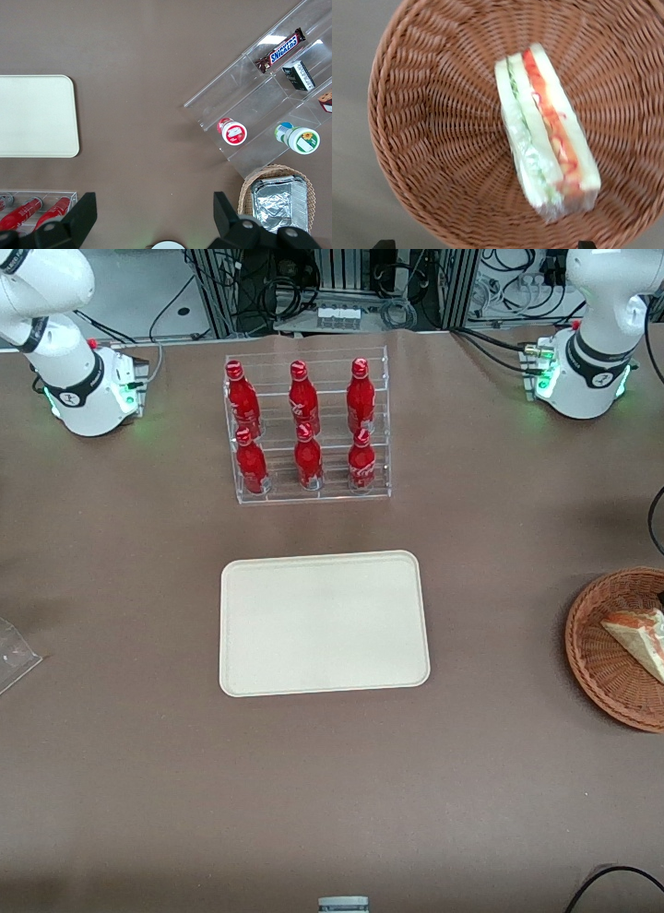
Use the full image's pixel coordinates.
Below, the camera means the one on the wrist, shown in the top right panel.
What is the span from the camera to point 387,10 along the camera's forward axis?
0.317 m

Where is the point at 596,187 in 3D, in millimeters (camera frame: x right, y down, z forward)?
(64, 41, 197)

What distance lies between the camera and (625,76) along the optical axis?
294 millimetres

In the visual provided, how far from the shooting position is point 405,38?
0.274 meters

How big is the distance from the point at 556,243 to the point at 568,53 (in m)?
0.188

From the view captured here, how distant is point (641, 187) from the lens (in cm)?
28.4

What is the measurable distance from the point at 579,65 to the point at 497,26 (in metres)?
0.087

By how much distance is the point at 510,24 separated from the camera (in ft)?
0.980

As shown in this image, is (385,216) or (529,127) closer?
(529,127)

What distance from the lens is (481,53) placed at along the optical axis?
307mm

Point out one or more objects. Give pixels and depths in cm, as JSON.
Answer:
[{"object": "sandwich", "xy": [546, 137], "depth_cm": 22.2}]

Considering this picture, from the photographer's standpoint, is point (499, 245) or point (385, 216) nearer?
point (499, 245)

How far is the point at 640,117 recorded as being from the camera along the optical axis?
0.981 ft

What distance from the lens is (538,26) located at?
297mm

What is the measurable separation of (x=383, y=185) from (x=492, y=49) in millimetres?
194

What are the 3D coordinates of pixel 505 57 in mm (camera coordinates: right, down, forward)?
(8, -64, 303)

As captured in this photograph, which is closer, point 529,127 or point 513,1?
point 529,127

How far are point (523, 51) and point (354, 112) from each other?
0.636 ft
